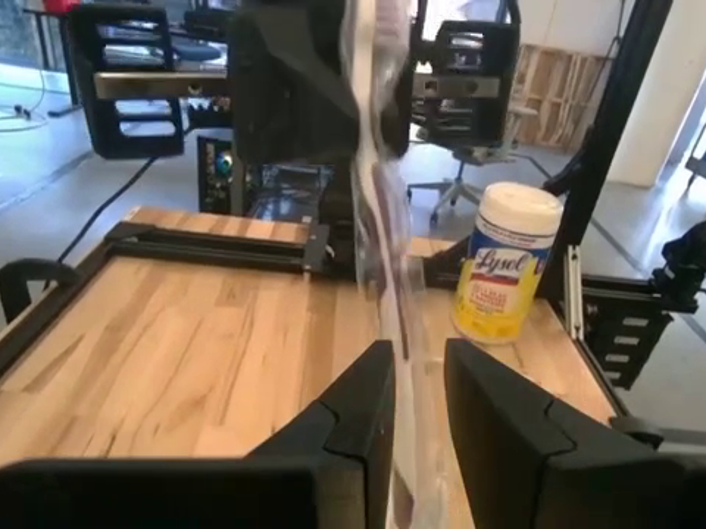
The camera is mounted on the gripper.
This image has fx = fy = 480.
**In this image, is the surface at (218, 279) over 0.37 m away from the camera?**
yes

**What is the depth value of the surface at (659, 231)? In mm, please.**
Depth: 3600 mm.

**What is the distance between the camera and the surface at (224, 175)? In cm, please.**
260.2 cm from the camera.

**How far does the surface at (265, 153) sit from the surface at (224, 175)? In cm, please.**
About 253.8 cm.

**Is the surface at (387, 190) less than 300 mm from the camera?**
yes

